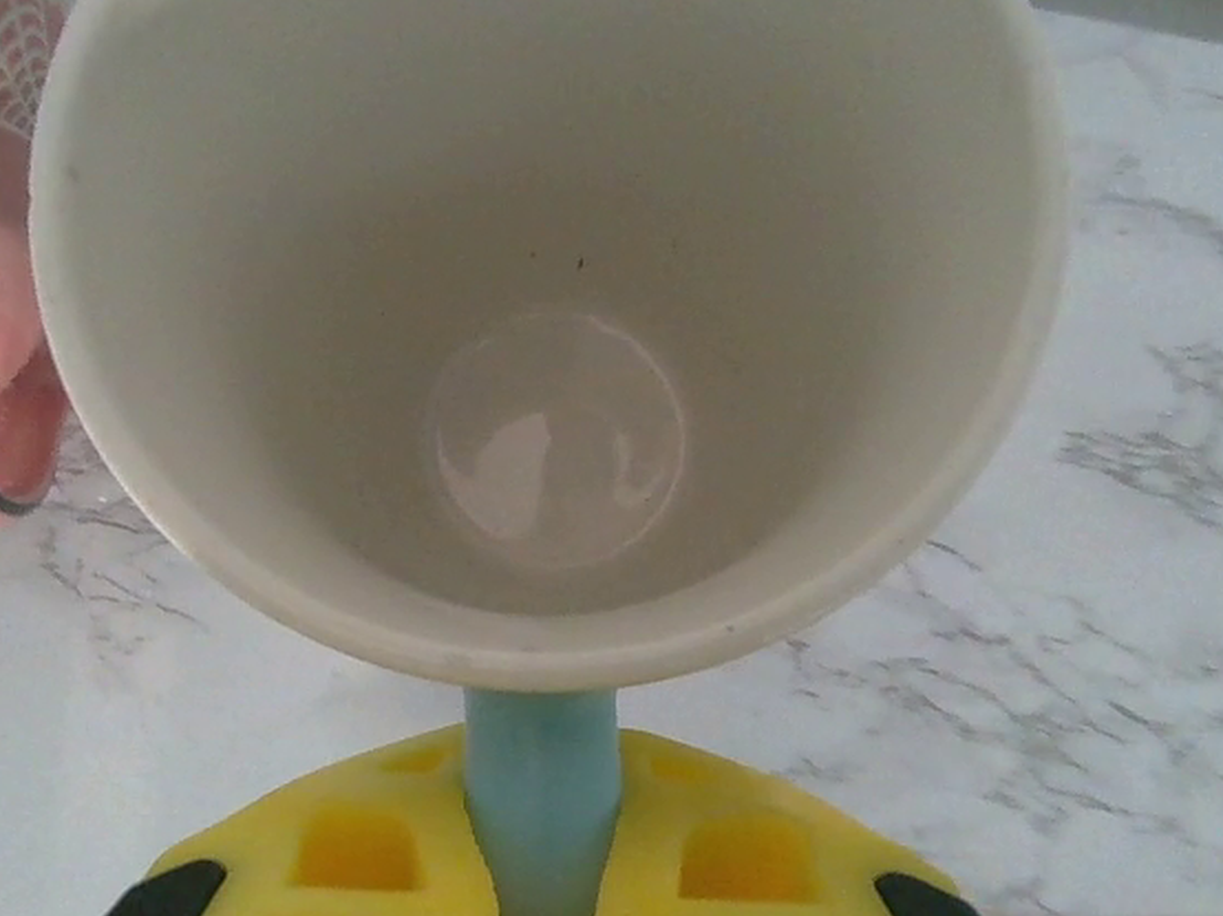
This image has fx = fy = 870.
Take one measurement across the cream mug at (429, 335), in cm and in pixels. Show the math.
Real span ≈ 7.3 cm
Edges: (49, 335), (1045, 335)
Span in the image = 1045 − 49 = 996 px
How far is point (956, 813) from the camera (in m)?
0.23
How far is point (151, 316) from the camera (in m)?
0.07
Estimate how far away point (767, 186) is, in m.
0.10
